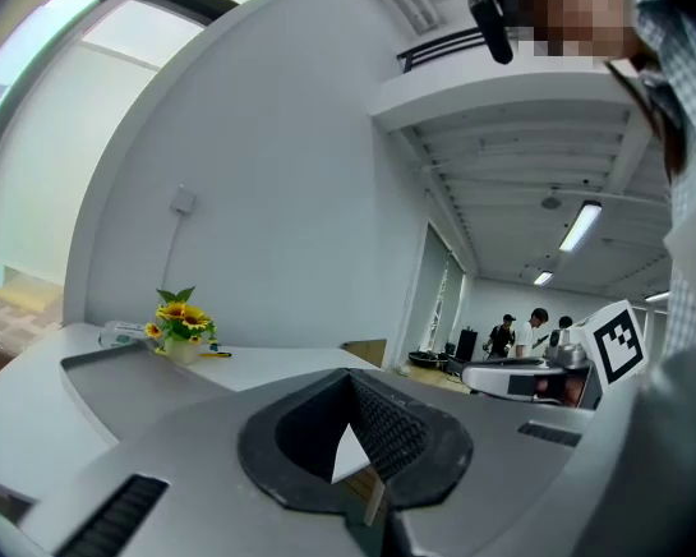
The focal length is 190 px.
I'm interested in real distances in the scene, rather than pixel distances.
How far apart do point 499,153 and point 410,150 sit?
85.7 centimetres

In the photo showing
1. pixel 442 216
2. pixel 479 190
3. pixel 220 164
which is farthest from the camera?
pixel 442 216

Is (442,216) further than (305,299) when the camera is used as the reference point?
Yes

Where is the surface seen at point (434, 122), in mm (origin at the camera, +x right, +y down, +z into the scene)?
(781, -1392, 1357)

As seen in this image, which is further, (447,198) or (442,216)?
(442,216)

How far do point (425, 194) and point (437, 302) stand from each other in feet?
6.624

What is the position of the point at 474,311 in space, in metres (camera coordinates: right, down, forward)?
(3.324, 0.857, 4.541)

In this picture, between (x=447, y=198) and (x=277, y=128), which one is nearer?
(x=277, y=128)

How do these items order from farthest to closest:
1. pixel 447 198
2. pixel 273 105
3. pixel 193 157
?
1. pixel 447 198
2. pixel 273 105
3. pixel 193 157

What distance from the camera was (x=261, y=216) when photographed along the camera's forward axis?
0.798 m

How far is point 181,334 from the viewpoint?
40.5 centimetres

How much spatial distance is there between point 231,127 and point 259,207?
384 mm

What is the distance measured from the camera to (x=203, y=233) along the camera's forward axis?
635mm

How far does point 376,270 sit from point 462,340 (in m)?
4.523

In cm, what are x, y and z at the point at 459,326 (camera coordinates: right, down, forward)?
(292.9, 126.3, 462.7)

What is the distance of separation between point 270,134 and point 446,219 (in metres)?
2.586

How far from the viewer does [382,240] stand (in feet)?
4.939

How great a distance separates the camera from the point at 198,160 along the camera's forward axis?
56.2 centimetres

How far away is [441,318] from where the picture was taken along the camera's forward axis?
144.45 inches

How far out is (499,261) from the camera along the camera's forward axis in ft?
12.415

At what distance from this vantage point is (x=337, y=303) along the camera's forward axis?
48.03 inches

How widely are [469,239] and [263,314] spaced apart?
3.861m

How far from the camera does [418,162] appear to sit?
1.664 metres
